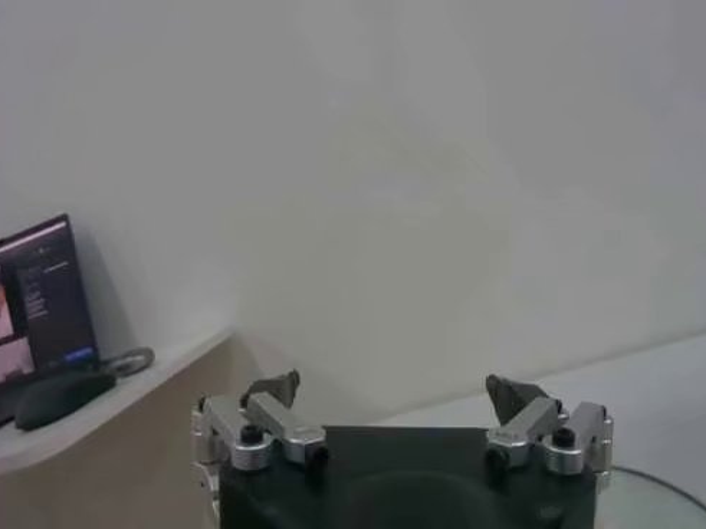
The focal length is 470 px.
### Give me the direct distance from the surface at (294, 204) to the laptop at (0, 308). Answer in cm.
54.3

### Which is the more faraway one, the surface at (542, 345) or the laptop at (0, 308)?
laptop at (0, 308)

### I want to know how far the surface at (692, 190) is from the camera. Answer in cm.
56.7

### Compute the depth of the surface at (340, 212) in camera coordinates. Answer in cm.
68.1

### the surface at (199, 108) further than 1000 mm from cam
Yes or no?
No.

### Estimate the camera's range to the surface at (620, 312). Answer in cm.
61.3

